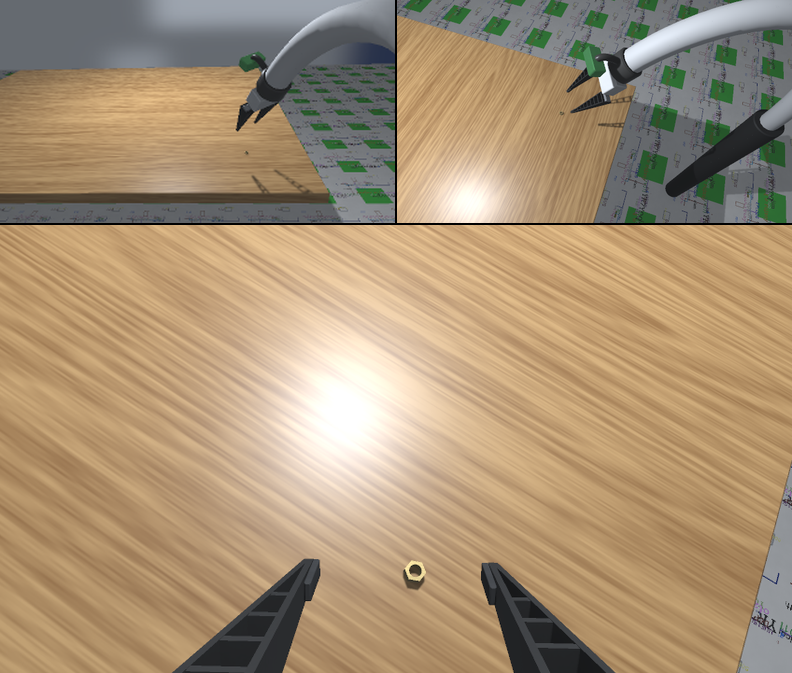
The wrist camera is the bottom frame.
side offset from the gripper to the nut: 0.4 cm right
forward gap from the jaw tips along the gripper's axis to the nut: 8.7 cm
